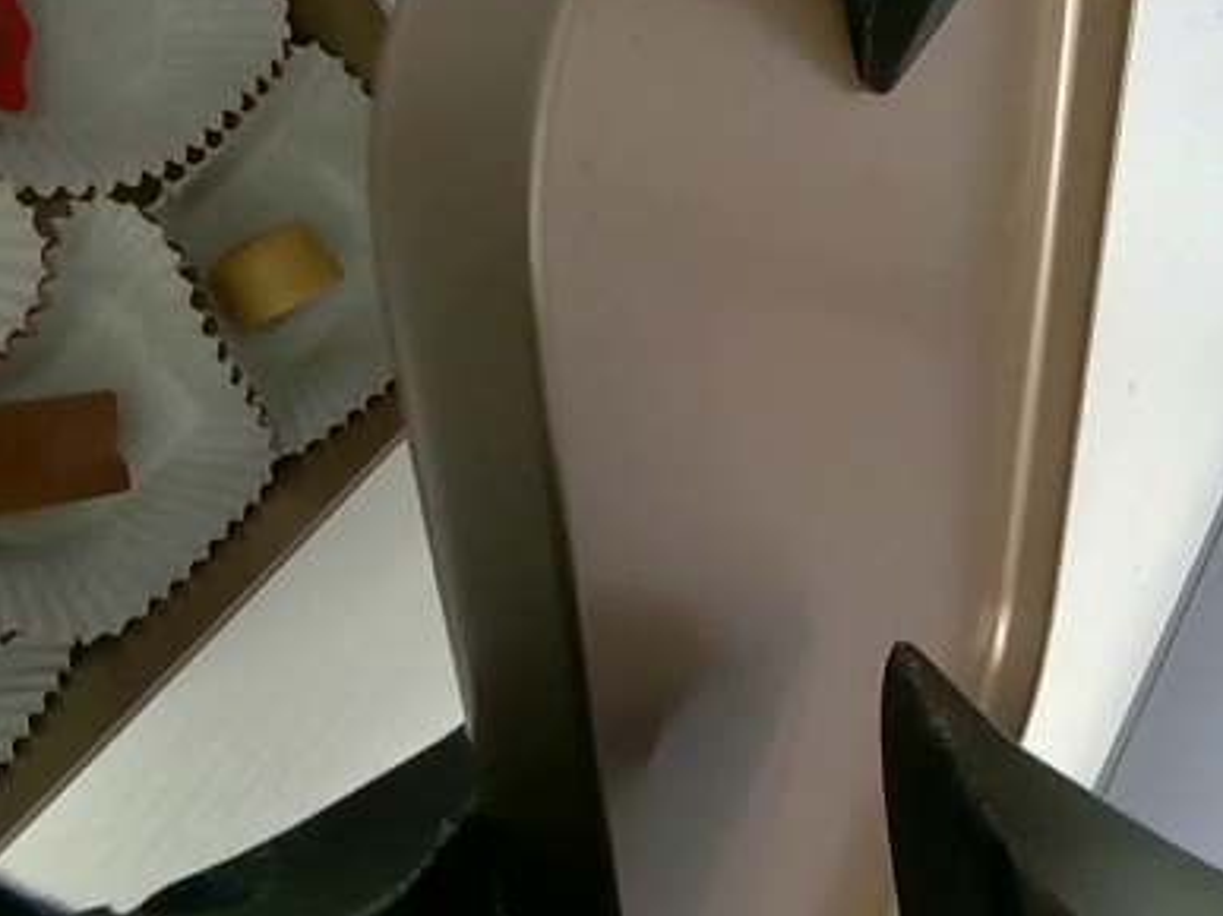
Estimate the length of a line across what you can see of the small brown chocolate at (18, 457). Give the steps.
True size ≈ 2.0 cm
Edges: (11, 406), (26, 509)
Size in pixels = √((26 − 11)² + (509 − 406)²) = 104 px
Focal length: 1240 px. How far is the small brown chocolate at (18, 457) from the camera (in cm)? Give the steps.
Distance = focal length × true size ÷ size in pixels = 1240 × 2.0 ÷ 104 = 23.8 cm
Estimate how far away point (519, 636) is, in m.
0.081
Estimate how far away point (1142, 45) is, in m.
0.577
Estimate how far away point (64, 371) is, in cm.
24.6
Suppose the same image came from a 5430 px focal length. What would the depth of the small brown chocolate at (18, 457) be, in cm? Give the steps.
Distance = focal length × true size ÷ size in pixels = 5430 × 2.0 ÷ 104 = 104.4 cm
